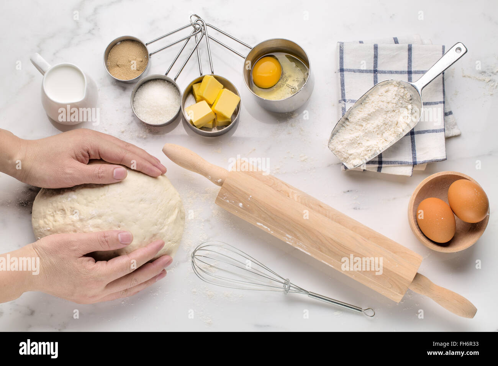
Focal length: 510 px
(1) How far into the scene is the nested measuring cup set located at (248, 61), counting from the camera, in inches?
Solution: 25.5 in.
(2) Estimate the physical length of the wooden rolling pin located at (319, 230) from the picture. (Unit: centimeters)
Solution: 41.4 cm.
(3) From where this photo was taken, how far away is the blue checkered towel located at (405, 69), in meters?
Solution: 0.645 m.
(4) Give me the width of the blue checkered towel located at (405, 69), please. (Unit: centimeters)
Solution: 13.9 cm.
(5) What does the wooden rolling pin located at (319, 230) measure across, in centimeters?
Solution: 6.1 cm.
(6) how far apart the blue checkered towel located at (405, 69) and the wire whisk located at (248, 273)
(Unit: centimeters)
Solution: 33.0 cm.
